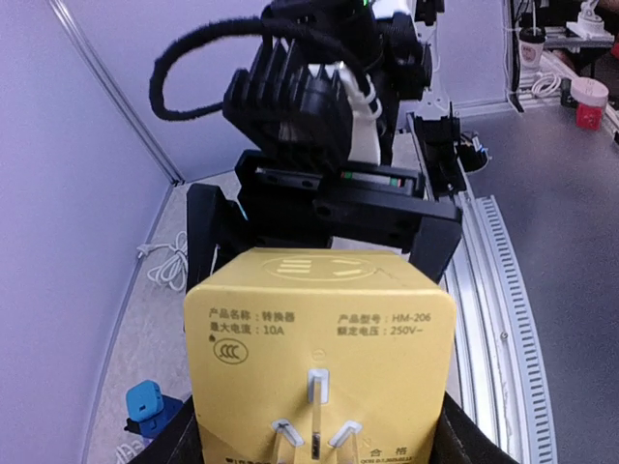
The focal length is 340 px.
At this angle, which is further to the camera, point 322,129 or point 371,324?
point 322,129

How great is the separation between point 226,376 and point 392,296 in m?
0.040

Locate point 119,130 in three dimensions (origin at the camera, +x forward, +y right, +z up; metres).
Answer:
(0.824, -0.534, 0.287)

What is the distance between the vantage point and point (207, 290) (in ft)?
0.225

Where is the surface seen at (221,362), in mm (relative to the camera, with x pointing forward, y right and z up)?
(69, -19, -28)

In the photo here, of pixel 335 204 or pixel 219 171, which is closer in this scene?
pixel 335 204

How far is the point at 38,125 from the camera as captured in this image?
0.562 metres

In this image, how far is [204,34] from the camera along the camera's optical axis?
0.315 ft

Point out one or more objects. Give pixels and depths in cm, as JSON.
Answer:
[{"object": "plug", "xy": [319, 338], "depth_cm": 6.8}]

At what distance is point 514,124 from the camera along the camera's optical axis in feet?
2.284

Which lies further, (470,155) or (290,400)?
(470,155)

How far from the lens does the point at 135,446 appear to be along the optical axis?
0.495 meters

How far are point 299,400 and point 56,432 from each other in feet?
2.476

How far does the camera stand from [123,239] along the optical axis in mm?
799

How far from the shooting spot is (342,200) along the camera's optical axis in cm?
15.3

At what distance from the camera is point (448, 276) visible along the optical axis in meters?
0.529

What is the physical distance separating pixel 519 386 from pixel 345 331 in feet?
1.523

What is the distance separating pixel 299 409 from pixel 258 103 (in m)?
0.082
